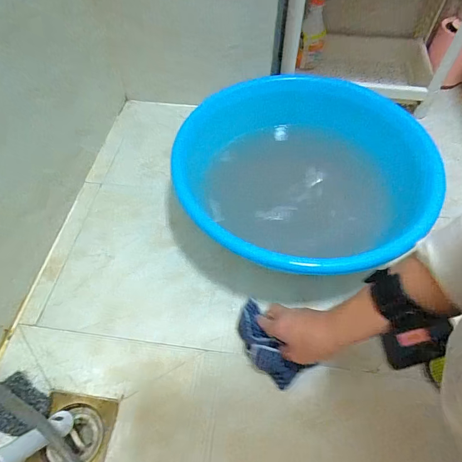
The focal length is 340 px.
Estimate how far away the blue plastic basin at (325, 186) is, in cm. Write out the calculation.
Edge pixels: (170, 174), (445, 174)
Actual size ≈ 45.5 cm
Size in the image = 445 - 170 = 275 px
Distance = focal length × actual size / size in the image = 340 × 45.5 / 275 = 56.3 cm
